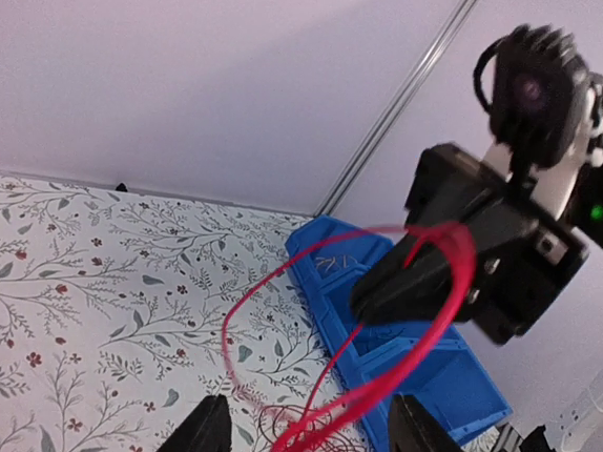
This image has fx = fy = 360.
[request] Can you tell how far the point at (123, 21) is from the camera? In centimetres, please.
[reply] 42.6
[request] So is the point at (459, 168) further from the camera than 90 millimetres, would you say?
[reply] yes
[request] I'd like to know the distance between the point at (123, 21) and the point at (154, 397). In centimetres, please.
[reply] 50.3
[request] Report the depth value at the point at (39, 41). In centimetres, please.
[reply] 36.8
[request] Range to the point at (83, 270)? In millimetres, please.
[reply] 400
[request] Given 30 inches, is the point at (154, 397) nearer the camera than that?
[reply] yes
